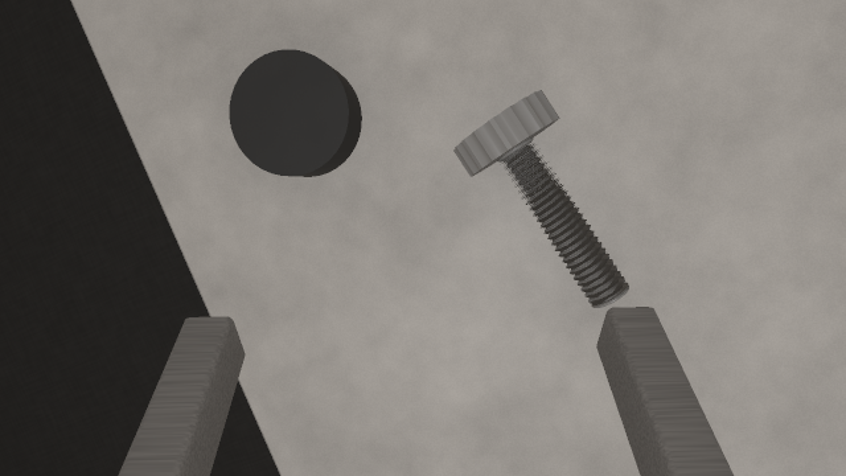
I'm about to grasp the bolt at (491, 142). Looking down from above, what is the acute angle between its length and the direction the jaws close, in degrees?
58

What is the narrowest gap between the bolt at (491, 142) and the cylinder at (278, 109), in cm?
5.2

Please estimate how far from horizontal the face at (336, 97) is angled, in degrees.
0

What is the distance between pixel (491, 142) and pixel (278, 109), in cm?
10.6

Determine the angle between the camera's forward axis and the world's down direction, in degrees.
9

